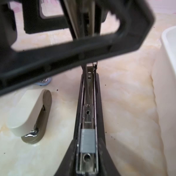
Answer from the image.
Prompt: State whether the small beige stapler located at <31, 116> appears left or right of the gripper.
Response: left

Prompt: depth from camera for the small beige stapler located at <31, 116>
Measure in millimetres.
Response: 105 millimetres

